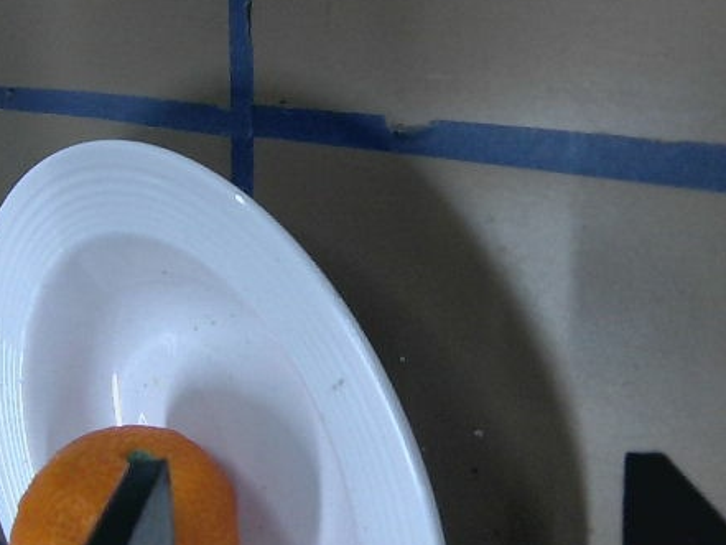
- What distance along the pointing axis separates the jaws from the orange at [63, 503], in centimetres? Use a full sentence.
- Along the tool axis, the orange at [63, 503] sits beyond the tool tip by 6.1cm.
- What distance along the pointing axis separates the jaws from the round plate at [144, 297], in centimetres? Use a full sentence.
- Along the tool axis, the round plate at [144, 297] sits beyond the tool tip by 10.1cm.
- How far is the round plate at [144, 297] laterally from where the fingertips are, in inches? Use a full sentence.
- The side offset from the fingertips to the round plate at [144, 297] works out to 3.1in to the left.
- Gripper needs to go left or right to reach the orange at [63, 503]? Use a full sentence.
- The orange at [63, 503] lies to the gripper's left.
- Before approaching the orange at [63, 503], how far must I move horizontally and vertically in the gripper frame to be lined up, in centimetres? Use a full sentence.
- Aligning the claw with the orange at [63, 503] in the gripper frame takes 9.3cm to the left and 3.6cm down.
